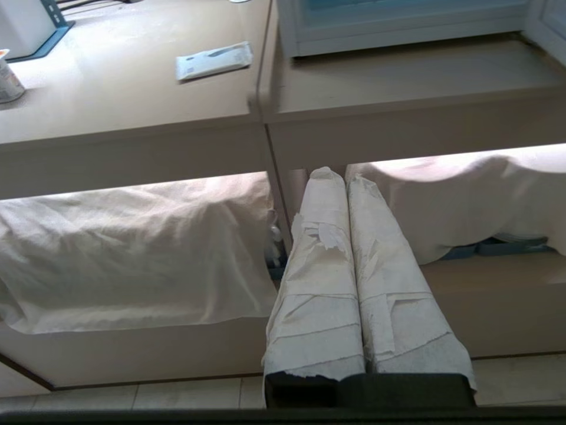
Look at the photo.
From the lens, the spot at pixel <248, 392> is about forty-five inches away.
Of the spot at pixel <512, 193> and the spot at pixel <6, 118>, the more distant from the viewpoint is the spot at pixel <512, 193>.
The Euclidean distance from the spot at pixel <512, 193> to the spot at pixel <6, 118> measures thirty-four inches.
